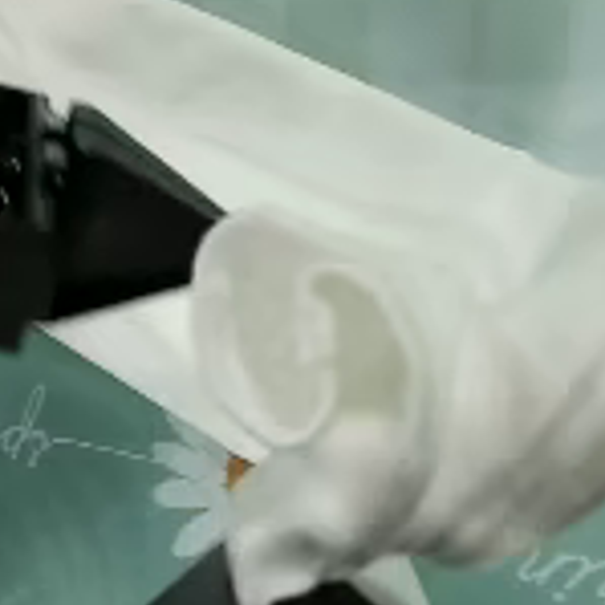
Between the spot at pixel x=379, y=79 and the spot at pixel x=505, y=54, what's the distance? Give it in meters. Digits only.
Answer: 0.052
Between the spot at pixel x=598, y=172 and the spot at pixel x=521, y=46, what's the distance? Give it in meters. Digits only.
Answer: 0.057
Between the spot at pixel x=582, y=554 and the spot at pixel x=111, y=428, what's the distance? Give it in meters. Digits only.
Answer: 0.231
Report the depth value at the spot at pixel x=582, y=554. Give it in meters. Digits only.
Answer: 0.367
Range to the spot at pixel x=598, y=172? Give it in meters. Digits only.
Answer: 0.364
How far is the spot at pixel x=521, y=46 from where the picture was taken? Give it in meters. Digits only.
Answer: 0.374
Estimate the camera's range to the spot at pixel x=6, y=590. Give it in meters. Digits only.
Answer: 0.495
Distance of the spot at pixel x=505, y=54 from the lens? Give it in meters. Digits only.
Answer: 0.376
